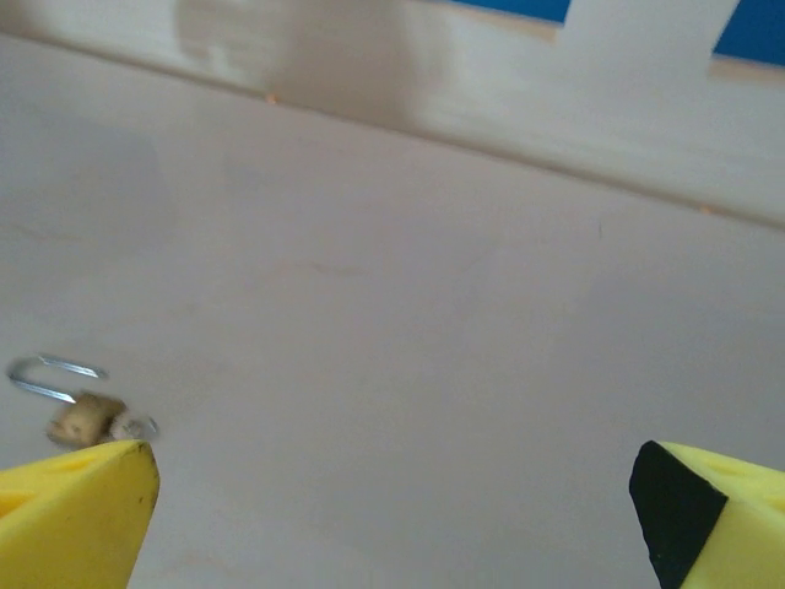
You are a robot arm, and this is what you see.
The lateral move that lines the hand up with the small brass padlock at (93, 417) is 164 millimetres left.
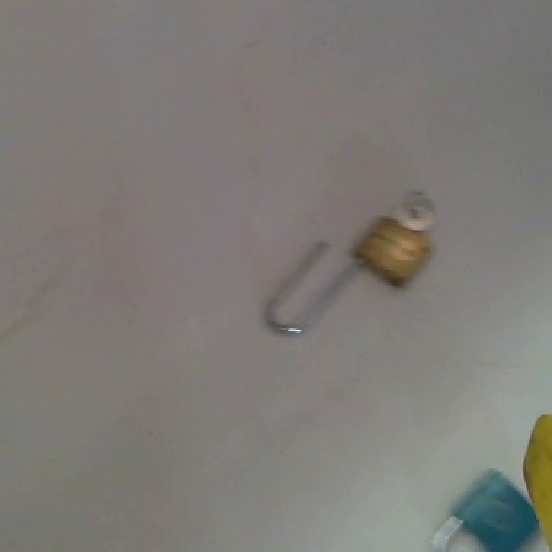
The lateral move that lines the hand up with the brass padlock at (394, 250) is 76 millimetres right.
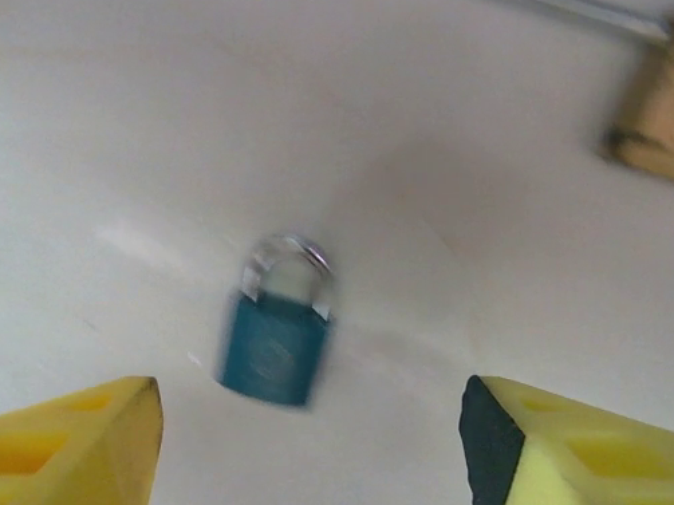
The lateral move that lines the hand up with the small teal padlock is 9 millimetres left.
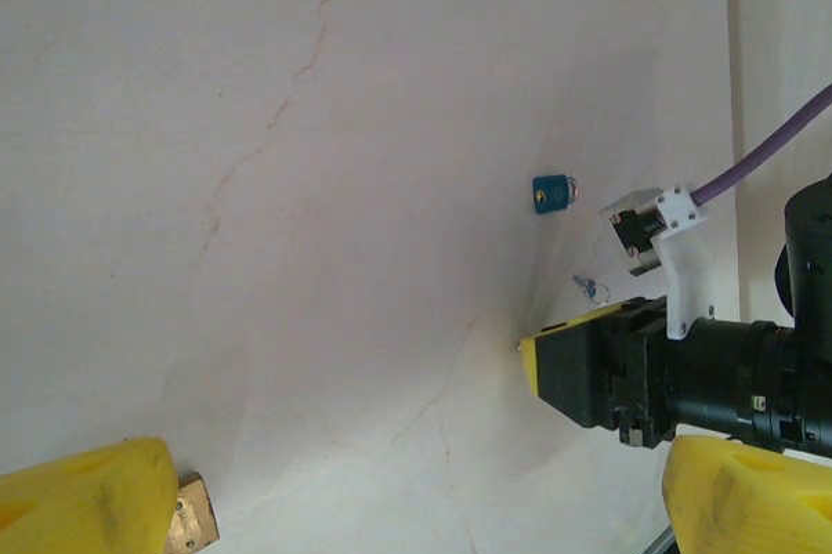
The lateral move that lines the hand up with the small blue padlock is 93 millimetres right.
